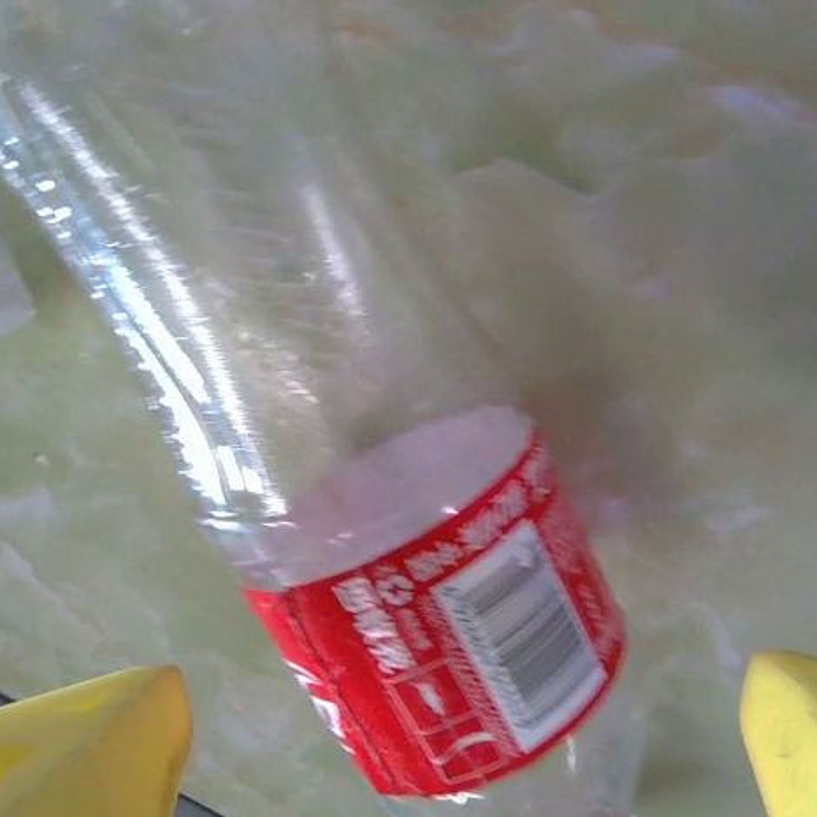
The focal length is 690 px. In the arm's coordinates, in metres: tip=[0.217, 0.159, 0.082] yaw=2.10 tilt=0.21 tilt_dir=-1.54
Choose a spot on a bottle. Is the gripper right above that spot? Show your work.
Bottle: pixel (331, 299)
Spot straight below the gripper: (477, 637)
Offset right in the image: about -0.040 m
Offset up in the image: about 0.042 m
Image right, in the arm's axes = (cos(yaw), sin(yaw)) = (cos(2.10), sin(2.10)) = (-0.505, 0.863)
Image up, in the arm's axes = (-sin(yaw), cos(yaw)) = (-0.863, -0.505)
Move = offset right * image right + offset up * image up = -0.040 * (-0.505, 0.863) + 0.042 * (-0.863, -0.505) = (-0.016, -0.056) m
New position = tip + move = (0.217, 0.159) + (-0.016, -0.056) = (0.201, 0.103) m
Length of the move = sqrt((-0.016)^2 + (-0.056)^2) = 0.058 m
Lined up (within 0.02 m)? 0.058 >= 0.02, so no
